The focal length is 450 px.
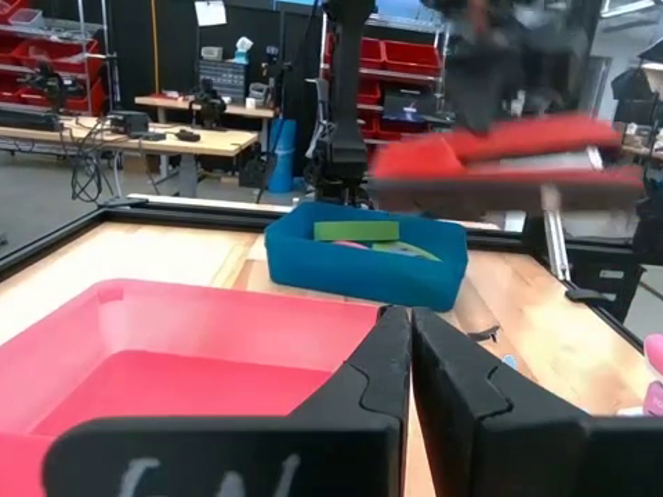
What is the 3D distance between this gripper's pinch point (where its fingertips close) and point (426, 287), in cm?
42.3

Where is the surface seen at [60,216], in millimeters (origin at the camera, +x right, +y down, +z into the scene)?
(-1882, -225, 3278)

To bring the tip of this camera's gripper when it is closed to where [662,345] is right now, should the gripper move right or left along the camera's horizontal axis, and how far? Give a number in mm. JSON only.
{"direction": "right", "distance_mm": 237}

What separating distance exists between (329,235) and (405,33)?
3695mm

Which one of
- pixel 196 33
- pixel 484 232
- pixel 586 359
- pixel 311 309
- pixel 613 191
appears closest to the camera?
pixel 613 191

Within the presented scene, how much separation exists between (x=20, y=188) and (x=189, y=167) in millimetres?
2177

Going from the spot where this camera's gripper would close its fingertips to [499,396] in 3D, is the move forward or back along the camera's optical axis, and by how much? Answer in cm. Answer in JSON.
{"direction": "back", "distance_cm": 4.7}

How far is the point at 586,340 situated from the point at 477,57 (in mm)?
353

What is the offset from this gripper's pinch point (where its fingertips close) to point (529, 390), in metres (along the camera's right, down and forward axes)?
(0.009, 0.001, -0.045)

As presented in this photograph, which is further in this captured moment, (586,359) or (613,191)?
(586,359)

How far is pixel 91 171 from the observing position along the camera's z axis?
223.9cm

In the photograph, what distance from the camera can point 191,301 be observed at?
40.7 centimetres

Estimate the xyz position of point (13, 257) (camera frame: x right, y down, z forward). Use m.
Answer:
(-0.376, 0.011, 0.561)

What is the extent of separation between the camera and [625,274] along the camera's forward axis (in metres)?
0.761

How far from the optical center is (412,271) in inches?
20.30

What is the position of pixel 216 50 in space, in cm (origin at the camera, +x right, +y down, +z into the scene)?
(-97.4, -169.3, 391.9)

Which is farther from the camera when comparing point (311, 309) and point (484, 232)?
point (484, 232)

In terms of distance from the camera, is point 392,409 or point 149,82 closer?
point 392,409

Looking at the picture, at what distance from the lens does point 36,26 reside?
3.804m

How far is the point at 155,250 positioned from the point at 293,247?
0.765 ft

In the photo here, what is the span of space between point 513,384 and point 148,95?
4.273 meters

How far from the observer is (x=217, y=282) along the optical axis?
575mm

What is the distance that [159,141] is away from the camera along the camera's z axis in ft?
6.471

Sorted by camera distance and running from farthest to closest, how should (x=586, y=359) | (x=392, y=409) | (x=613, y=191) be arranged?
(x=586, y=359) > (x=613, y=191) > (x=392, y=409)

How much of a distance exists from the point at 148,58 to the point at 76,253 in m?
3.714

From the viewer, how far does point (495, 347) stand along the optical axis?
1.518 ft

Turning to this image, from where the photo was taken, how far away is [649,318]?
244.6 centimetres
